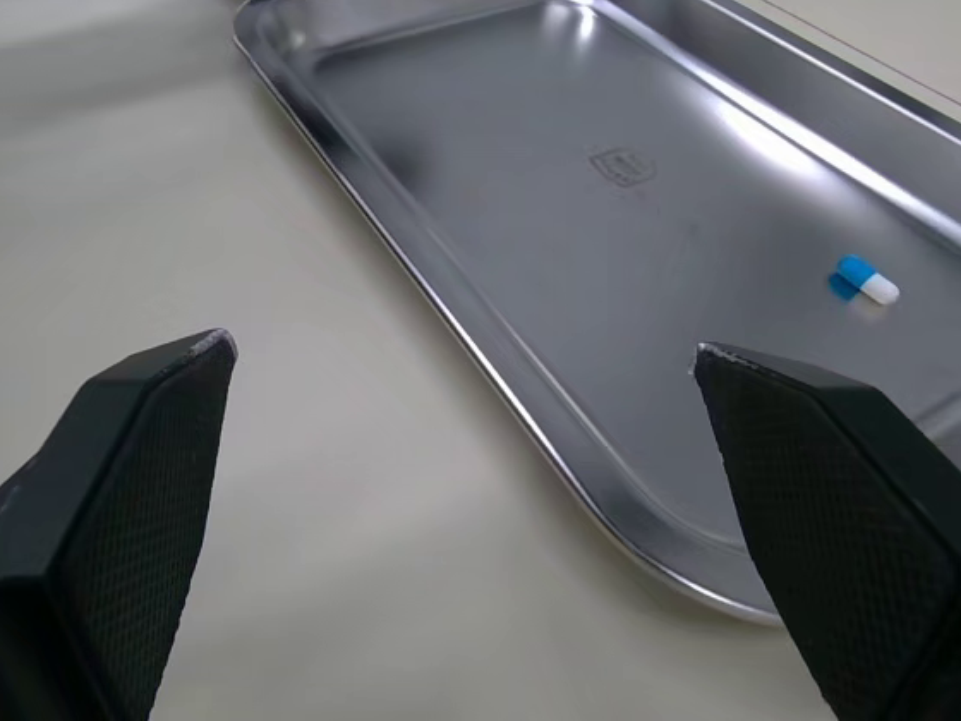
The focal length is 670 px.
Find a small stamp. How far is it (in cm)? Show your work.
Pixel: (622, 165)
Endpoints: (602, 152), (645, 181)
Span in pixels = √((645 − 602)² + (181 − 152)²) = 52 px
True span ≈ 2.1 cm
Depth = focal length × true span / span in pixels = 670 × 2.1 / 52 = 27.1 cm
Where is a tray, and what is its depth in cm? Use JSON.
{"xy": [433, 88], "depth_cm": 28.9}
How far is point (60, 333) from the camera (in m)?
0.203
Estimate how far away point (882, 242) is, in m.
0.231
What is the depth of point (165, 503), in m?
0.073
